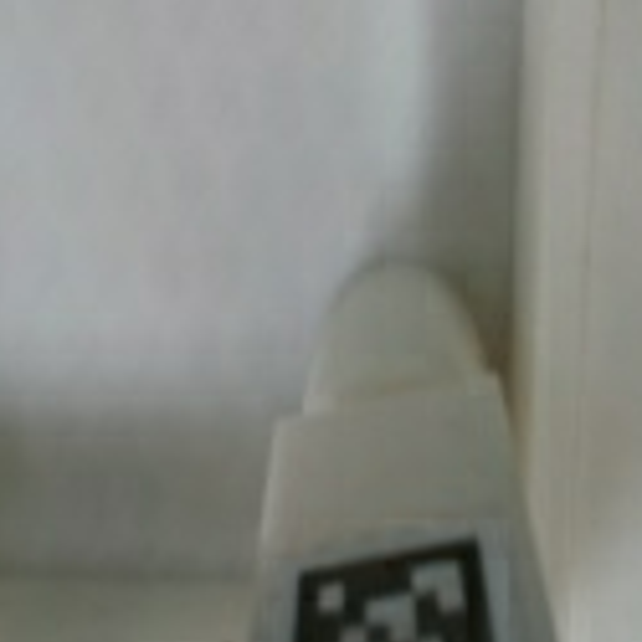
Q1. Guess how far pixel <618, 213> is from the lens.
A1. About 4.3 in.

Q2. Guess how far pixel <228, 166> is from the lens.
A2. About 5.5 in.

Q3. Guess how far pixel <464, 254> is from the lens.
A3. About 5.4 in.

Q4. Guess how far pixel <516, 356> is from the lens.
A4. About 5.2 in.

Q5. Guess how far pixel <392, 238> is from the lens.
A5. About 5.4 in.

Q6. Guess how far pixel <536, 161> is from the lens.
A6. About 4.5 in.

